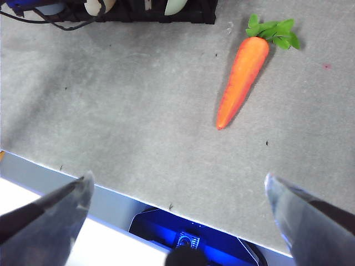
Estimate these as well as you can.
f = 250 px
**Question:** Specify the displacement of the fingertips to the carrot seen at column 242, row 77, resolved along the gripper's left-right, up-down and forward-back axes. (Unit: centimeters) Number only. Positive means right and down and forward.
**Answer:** [8.5, -1.7, 23.8]

